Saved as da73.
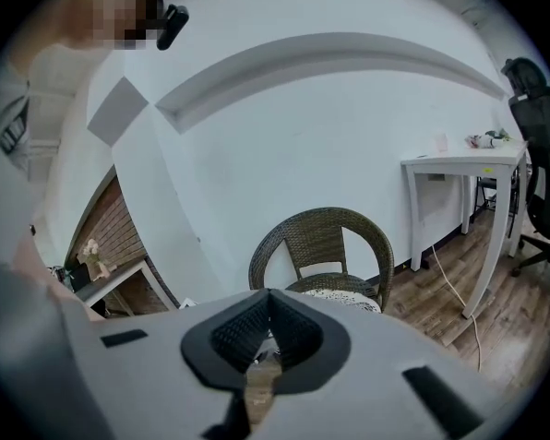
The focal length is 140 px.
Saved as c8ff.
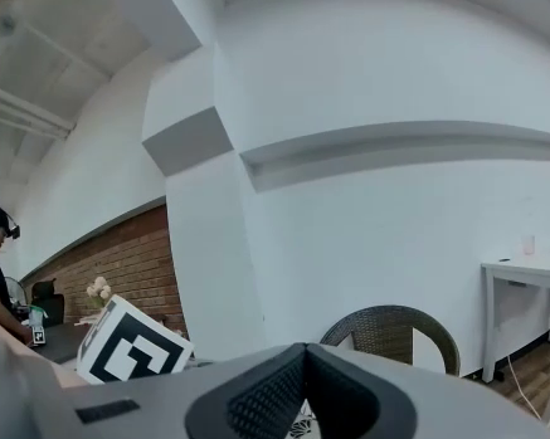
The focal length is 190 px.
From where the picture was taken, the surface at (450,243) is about 27.8 inches away.
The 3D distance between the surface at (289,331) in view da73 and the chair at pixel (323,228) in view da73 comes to 23.6 inches.
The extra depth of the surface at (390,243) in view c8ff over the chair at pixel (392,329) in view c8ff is 5.8 inches.
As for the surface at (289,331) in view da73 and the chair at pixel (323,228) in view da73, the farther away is the chair at pixel (323,228) in view da73.
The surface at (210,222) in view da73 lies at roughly 27.9 inches from the camera.
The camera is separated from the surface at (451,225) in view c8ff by 28.2 inches.
